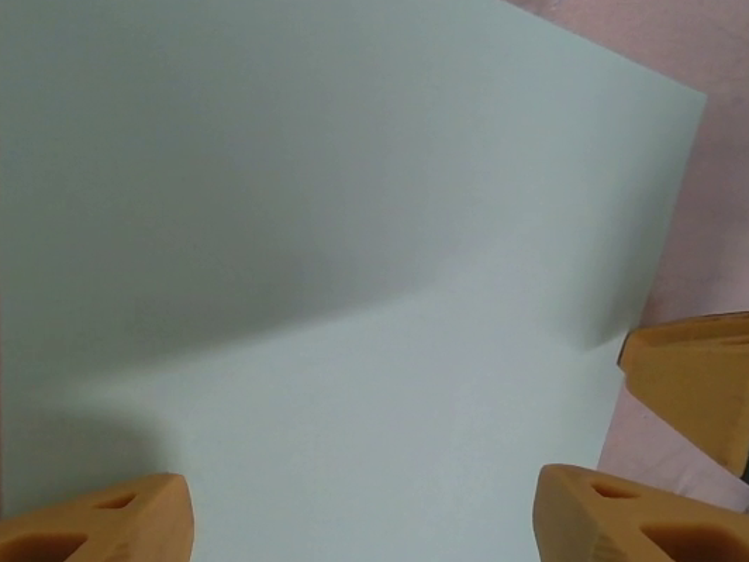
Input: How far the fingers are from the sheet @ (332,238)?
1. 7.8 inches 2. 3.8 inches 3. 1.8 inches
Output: 3.
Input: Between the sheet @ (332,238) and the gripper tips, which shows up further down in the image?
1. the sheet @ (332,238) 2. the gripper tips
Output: 2.
